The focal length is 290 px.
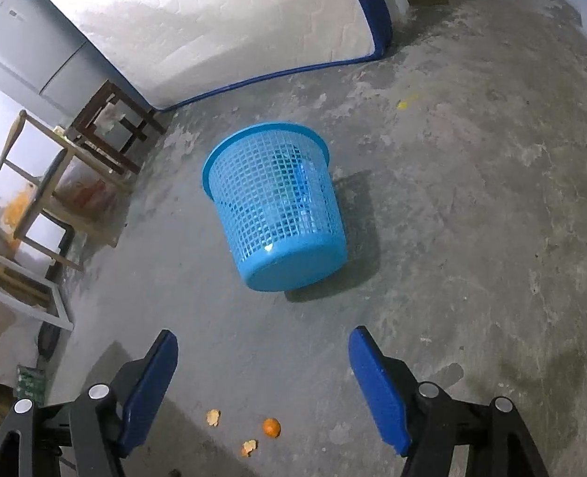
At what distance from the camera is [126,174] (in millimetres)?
1268

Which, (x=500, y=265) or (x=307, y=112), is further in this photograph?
(x=307, y=112)

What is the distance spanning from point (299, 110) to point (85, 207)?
122.7cm

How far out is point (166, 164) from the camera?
1108 mm

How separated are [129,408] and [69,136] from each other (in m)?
1.443

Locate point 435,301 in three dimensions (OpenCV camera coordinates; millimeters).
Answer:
(220, 90, 397)

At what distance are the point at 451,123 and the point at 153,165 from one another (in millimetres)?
1186

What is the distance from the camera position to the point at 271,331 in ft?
1.669

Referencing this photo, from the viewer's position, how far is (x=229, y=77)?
1.104 metres

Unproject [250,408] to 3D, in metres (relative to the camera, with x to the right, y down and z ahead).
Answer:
(-0.071, 0.303, 0.447)

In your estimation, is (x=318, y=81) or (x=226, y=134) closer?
(x=318, y=81)

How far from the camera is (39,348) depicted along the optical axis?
1.035 m

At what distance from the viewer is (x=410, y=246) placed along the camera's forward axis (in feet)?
1.505

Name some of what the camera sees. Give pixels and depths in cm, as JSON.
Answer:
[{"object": "concrete floor", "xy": [473, 232], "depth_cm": 41.2}]

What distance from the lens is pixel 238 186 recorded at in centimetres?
40.0

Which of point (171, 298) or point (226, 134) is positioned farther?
point (226, 134)

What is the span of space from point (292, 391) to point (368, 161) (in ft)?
1.556

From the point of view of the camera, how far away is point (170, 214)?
0.890 meters
